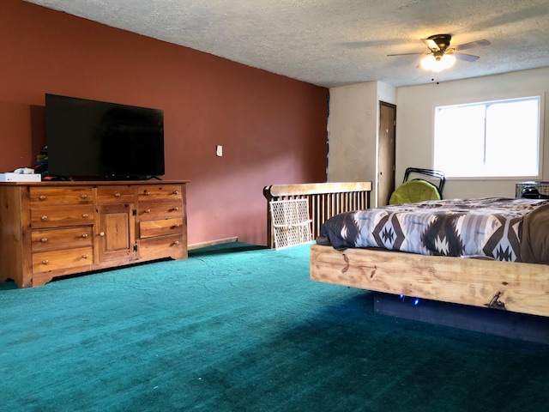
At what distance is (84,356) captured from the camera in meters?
2.01

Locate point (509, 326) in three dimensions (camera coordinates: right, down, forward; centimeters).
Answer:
(123, 63, 221)

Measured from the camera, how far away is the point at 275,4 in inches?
145

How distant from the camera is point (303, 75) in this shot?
639 cm

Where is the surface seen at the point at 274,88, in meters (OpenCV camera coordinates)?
(0.01, -1.73, 6.25)

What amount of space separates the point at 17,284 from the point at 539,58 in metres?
6.32

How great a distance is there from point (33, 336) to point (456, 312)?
2333mm

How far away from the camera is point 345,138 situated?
7176 millimetres

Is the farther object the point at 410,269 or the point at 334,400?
the point at 410,269

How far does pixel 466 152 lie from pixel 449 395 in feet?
19.0

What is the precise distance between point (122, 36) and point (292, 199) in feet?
8.70

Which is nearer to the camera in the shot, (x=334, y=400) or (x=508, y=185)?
(x=334, y=400)

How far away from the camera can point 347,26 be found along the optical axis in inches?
167

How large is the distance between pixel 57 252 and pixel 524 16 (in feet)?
15.3

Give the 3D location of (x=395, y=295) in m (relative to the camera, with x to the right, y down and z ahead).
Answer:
(0.76, 0.56, 2.66)

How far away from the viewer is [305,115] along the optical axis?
686 centimetres

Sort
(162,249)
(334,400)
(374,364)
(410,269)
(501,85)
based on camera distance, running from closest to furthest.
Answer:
(334,400), (374,364), (410,269), (162,249), (501,85)

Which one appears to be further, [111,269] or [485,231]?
[111,269]

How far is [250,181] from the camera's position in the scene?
5.91 meters

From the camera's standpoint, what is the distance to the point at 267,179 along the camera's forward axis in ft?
20.3

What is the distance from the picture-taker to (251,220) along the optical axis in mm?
5977

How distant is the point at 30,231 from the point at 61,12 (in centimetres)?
206

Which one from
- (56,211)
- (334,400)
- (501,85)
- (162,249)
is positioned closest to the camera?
(334,400)
